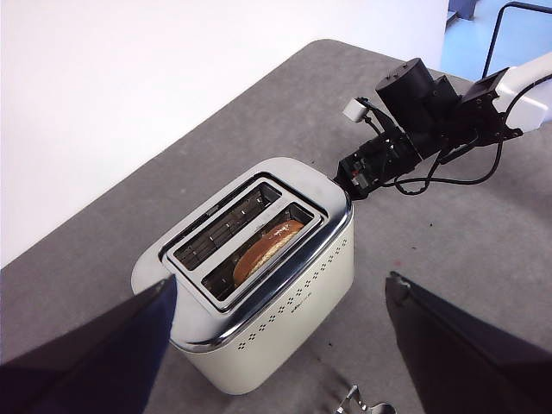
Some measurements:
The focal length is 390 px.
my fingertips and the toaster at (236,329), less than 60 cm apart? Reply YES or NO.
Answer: YES
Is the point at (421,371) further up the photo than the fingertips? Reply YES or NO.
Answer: NO
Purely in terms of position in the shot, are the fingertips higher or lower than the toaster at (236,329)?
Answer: higher
